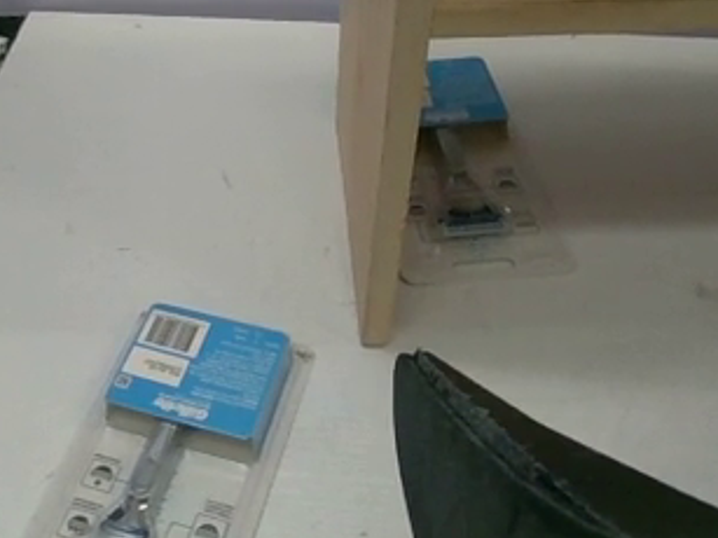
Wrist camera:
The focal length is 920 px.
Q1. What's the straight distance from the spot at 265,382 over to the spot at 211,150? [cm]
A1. 21.2

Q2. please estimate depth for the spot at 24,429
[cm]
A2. 46.5

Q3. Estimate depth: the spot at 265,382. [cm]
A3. 46.9

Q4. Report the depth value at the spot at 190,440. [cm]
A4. 46.2

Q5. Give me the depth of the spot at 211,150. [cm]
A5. 62.1

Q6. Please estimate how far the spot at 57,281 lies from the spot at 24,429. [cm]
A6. 10.4

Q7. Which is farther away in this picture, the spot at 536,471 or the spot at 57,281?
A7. spot at 57,281

